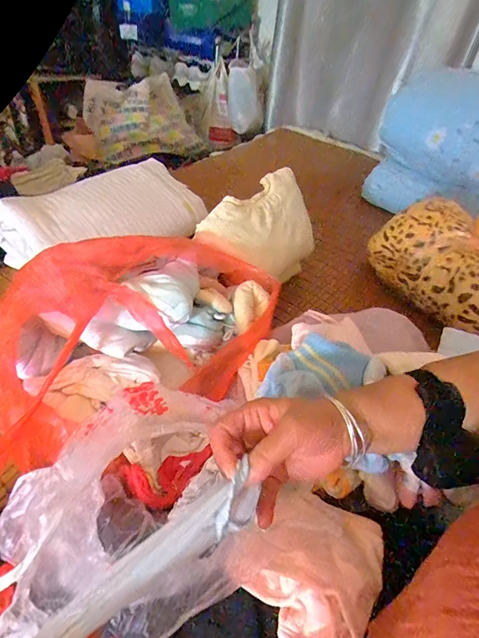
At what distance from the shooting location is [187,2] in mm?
1789

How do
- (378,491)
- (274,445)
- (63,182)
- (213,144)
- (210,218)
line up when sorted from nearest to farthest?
(274,445)
(378,491)
(210,218)
(63,182)
(213,144)

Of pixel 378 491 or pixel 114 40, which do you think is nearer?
pixel 378 491

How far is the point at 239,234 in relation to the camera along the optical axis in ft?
2.16

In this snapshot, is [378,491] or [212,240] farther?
[212,240]

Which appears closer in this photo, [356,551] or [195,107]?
[356,551]

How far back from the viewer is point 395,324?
2.039 ft

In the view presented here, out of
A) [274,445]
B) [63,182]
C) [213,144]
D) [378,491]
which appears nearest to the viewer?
[274,445]

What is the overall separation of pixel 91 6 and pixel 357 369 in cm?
254.5

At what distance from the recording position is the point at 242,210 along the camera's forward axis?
669mm

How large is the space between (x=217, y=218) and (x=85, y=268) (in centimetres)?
24.4

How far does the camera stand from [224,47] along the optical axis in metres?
1.78

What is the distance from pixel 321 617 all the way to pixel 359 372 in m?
0.23

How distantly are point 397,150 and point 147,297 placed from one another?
995 millimetres

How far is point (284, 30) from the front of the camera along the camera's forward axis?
5.741 feet

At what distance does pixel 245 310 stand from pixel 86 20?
2.36 meters

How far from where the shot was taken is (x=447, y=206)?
0.79 metres

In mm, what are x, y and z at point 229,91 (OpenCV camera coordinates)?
(-51, -1152, 1838)

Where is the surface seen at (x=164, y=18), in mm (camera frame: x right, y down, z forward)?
(-389, -1562, 1889)

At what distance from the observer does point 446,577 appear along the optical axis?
8.70 inches

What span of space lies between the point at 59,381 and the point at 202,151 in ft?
4.63

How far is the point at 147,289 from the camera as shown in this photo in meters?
0.50

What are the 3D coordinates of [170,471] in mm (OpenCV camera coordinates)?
(-83, 183, 435)
